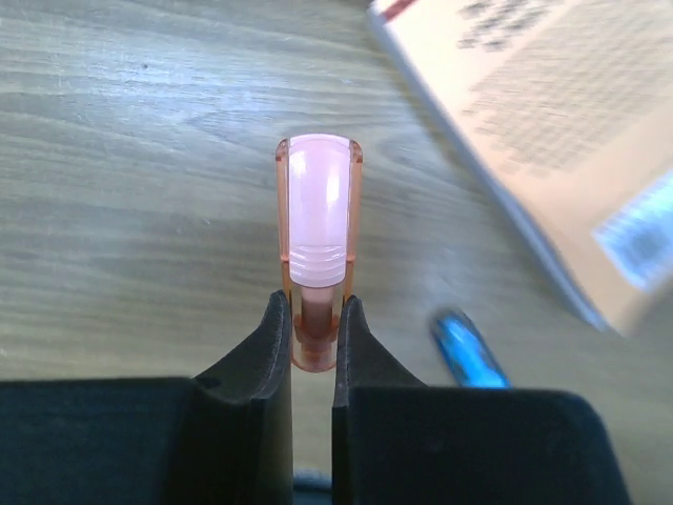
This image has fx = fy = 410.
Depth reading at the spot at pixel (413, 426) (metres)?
Maybe 0.032 m.
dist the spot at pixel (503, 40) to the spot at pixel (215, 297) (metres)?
Best guess: 0.177 m.
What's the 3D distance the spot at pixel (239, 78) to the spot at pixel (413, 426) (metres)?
Roughly 0.191 m in a straight line.
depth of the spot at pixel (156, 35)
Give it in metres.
It's about 0.184 m away.
